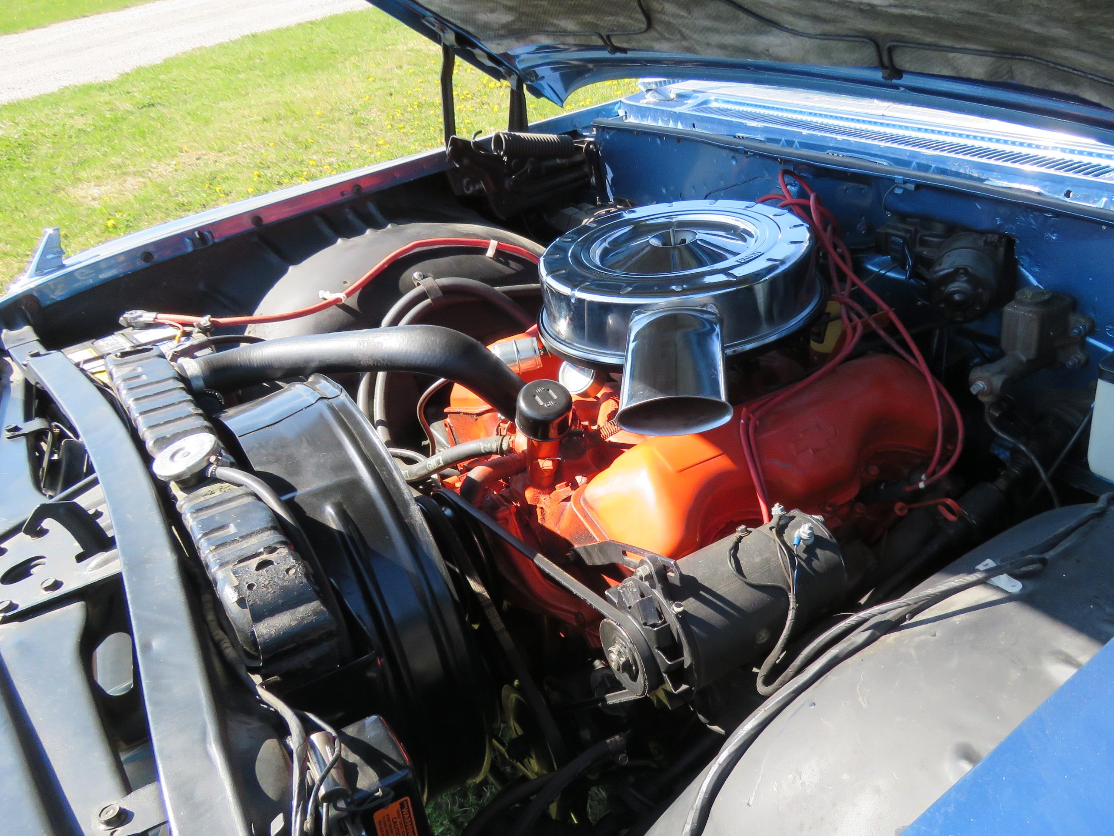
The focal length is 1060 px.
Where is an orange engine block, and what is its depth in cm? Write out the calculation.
Pixel: (709, 469)
Edges: (500, 508), (935, 423)
Span in pixels = √((935 − 500)² + (508 − 423)²) = 443 px
True span ≈ 57.1 cm
Distance = focal length × true span / span in pixels = 1060 × 57.1 / 443 = 136.6 cm
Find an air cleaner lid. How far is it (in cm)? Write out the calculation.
Pixel: (678, 273)
Edges: (544, 290), (811, 259)
Span in pixels = √((811 − 544)² + (290 − 259)²) = 269 px
True span ≈ 35.6 cm
Distance = focal length × true span / span in pixels = 1060 × 35.6 / 269 = 140.3 cm
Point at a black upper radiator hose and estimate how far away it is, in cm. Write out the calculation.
Pixel: (363, 359)
Edges: (181, 361), (521, 379)
Span in pixels = √((521 − 181)² + (379 − 361)²) = 340 px
True span ≈ 43.7 cm
Distance = focal length × true span / span in pixels = 1060 × 43.7 / 340 = 136.2 cm
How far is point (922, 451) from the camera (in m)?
1.456
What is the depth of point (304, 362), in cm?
136.4
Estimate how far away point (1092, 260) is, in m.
1.353
